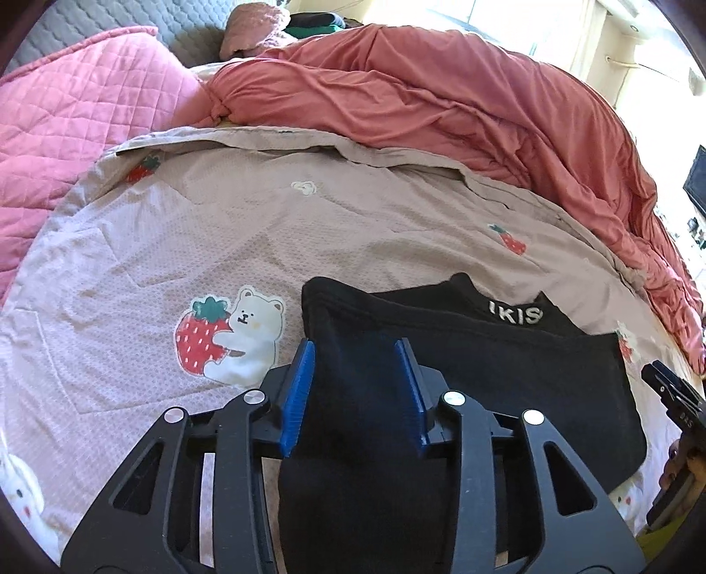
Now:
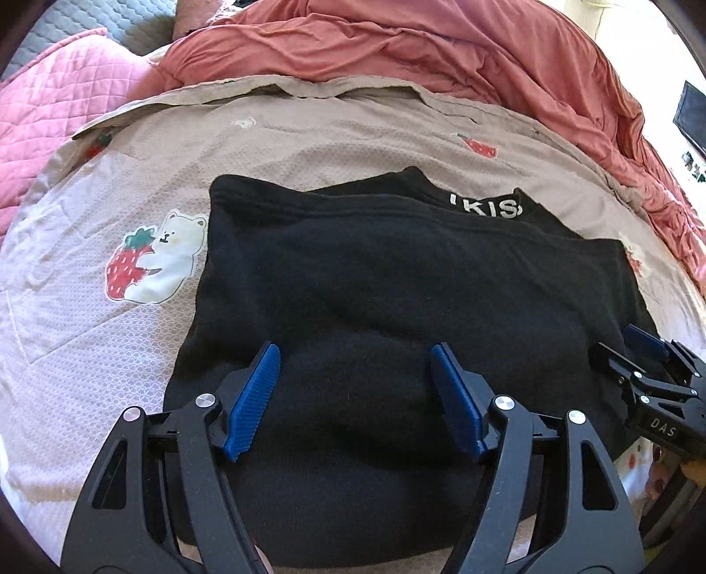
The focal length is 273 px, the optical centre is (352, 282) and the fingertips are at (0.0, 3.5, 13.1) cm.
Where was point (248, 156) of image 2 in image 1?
[316, 234]
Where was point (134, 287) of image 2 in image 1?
[215, 366]
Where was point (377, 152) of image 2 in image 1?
[434, 253]
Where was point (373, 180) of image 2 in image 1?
[434, 288]
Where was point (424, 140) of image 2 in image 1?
[470, 238]
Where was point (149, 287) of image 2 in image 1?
[234, 370]
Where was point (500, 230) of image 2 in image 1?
[525, 339]
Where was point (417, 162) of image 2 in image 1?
[465, 265]
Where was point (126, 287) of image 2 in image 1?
[205, 363]
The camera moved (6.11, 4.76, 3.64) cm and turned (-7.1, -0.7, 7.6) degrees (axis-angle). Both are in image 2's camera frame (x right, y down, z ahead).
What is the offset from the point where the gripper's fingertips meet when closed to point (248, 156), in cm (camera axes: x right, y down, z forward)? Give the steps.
Match in image 1: (316, 234)
Lens distortion: too large to triangulate
Depth by eye ≈ 23.8 cm
Right of the camera ≈ -10.4 cm
Down from the camera ≈ -12.6 cm
From the fingertips = (right, down, depth) - fingertips = (-10.4, -12.6, 23.8) - (0.0, 3.5, 13.1) = (-10.4, -16.1, 10.7) cm
Between the fingers? no
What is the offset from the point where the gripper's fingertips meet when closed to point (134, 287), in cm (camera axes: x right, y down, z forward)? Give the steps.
Match in image 1: (215, 366)
Lens distortion: too large to triangulate
Depth by eye ≈ 14.4 cm
Right of the camera ≈ -15.1 cm
Down from the camera ≈ 0.4 cm
From the fingertips = (right, down, depth) - fingertips = (-15.1, 0.4, 14.4) - (0.0, 3.5, 13.1) = (-15.1, -3.1, 1.3) cm
Between the fingers? no
